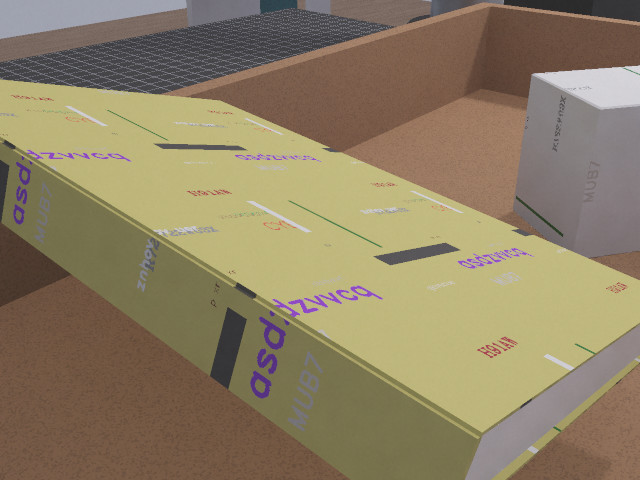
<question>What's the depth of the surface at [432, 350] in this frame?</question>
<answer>6.0 in, roughly.</answer>
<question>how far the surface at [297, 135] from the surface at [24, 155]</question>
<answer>Looks like 6.3 in.</answer>
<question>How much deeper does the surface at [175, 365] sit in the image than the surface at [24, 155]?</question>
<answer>Looks like 3.7 in.</answer>
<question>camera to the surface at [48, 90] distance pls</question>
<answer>It's about 11.3 in away.</answer>
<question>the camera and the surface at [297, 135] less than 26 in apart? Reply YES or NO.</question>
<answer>YES.</answer>
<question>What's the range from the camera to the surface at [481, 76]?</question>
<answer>Roughly 25.3 in.</answer>
